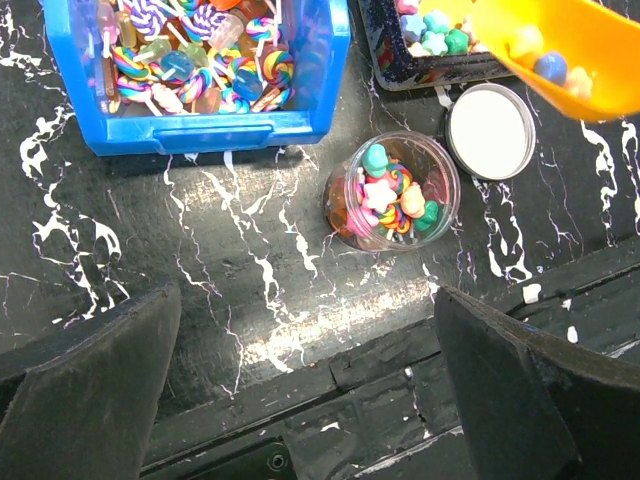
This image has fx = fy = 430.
| the spot at pixel (149, 123) or the spot at pixel (594, 270) farther away | The spot at pixel (594, 270). |
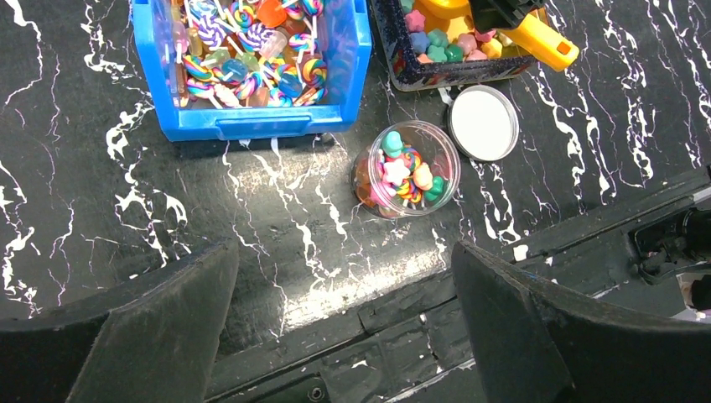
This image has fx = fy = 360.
| the spot at pixel (172, 88) or the spot at pixel (492, 46) farther away | The spot at pixel (492, 46). |
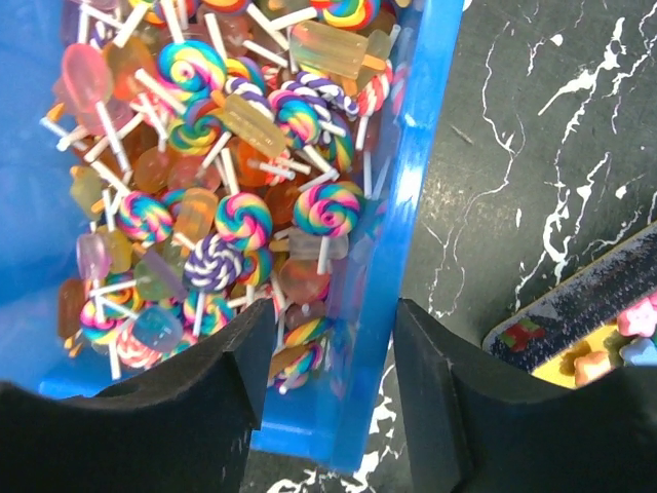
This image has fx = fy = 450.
| the spot at pixel (443, 440) or the spot at pixel (174, 163) farther away | The spot at pixel (174, 163). |
